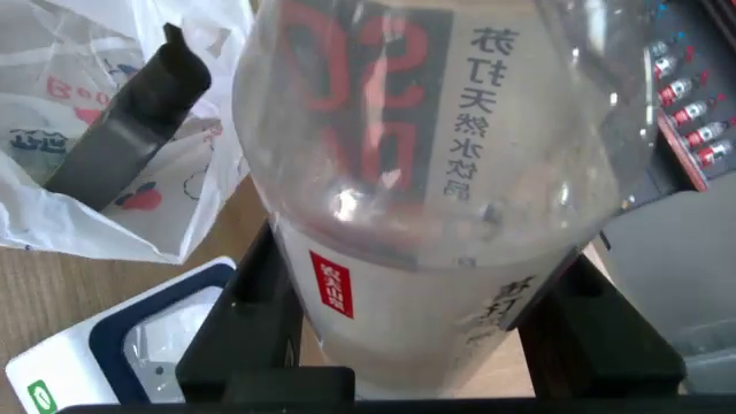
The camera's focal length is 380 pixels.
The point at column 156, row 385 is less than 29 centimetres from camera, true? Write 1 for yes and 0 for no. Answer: 1
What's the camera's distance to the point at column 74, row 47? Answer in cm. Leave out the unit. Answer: 30.7
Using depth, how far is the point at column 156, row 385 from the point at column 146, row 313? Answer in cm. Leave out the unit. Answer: 3.9
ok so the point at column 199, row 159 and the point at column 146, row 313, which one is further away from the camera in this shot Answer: point at column 199, row 159
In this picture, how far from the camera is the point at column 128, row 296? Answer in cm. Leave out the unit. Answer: 26.0
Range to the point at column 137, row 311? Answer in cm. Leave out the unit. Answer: 20.4
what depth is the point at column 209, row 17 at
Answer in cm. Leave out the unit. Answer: 33.6
